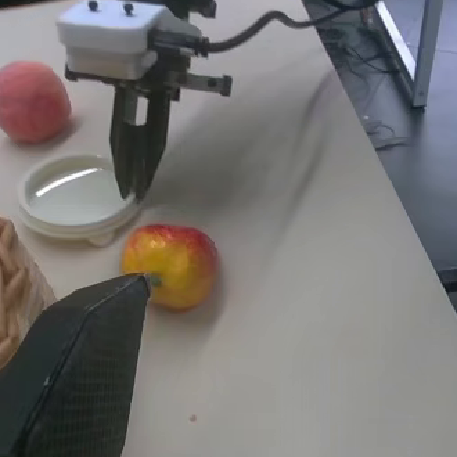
From this view, does the red-and-yellow fruit at pixel x=177, y=255 appear narrower than 100 millimetres? True or false? Answer: True.
To get to the red-and-yellow fruit at pixel x=177, y=255, must the peach move right or left in the picture? Answer: right
If someone slid the peach over to the red-and-yellow fruit at pixel x=177, y=255, would it travel up or down in the frame? Answer: down
